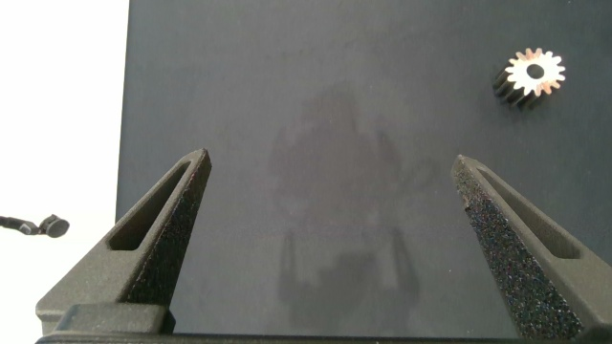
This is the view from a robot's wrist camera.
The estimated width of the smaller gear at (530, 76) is 48 millimeters.
